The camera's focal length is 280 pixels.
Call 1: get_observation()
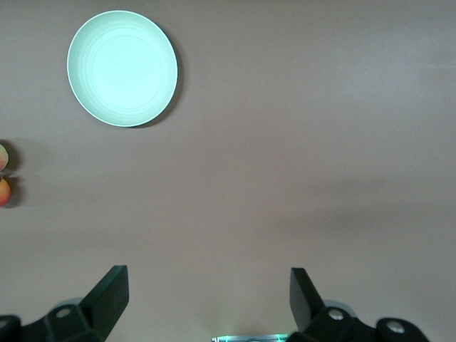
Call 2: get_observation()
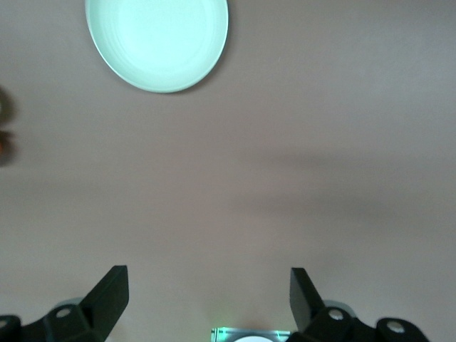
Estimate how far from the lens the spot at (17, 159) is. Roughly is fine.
Somewhere near 21in.

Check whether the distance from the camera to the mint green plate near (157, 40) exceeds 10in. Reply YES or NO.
YES

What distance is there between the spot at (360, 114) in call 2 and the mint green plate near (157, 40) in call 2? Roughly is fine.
About 15in, straight-line.

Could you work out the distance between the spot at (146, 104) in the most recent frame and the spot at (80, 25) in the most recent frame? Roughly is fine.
Estimated: 7in.

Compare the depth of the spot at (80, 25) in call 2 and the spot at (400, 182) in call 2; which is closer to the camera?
The spot at (80, 25) in call 2, it seems.

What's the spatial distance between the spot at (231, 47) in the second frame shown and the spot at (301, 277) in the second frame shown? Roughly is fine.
I get 17in.

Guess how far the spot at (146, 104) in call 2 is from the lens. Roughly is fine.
20in or so.

